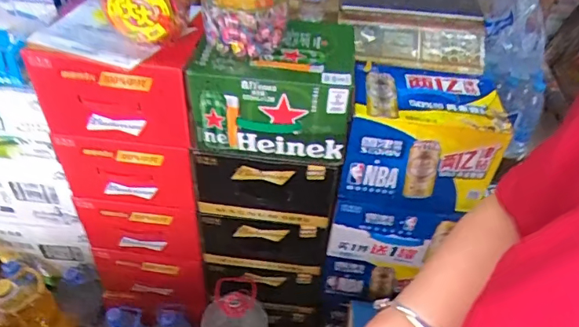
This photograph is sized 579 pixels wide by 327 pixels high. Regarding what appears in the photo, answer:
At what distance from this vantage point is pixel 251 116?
824 mm

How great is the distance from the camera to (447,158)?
86.5cm

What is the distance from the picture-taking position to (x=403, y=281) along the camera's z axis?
3.711 ft

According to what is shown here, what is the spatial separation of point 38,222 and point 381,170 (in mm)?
898

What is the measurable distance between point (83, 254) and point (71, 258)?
0.049m

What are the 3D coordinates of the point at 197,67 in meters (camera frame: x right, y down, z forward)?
(-0.157, -0.163, 0.823)

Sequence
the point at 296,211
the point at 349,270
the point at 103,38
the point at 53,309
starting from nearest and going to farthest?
1. the point at 103,38
2. the point at 296,211
3. the point at 349,270
4. the point at 53,309

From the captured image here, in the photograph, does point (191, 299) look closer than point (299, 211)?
No

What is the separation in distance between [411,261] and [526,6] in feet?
2.191

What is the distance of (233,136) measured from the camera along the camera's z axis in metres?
0.858

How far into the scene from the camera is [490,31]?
1242 mm

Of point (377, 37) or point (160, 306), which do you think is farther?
point (160, 306)

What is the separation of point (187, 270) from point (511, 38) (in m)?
0.960

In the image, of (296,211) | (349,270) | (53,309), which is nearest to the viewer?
(296,211)

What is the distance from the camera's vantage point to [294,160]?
0.880 metres

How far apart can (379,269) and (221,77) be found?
0.590 meters

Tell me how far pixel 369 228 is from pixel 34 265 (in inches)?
37.69

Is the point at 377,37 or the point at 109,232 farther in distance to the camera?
the point at 109,232

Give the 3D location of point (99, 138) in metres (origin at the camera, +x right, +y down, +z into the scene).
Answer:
(-0.365, -0.047, 0.927)

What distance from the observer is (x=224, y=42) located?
0.839 metres

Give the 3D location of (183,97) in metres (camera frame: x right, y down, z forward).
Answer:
(-0.184, -0.114, 0.837)

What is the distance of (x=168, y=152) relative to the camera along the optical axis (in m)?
0.927

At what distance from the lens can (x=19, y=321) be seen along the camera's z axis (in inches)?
44.90
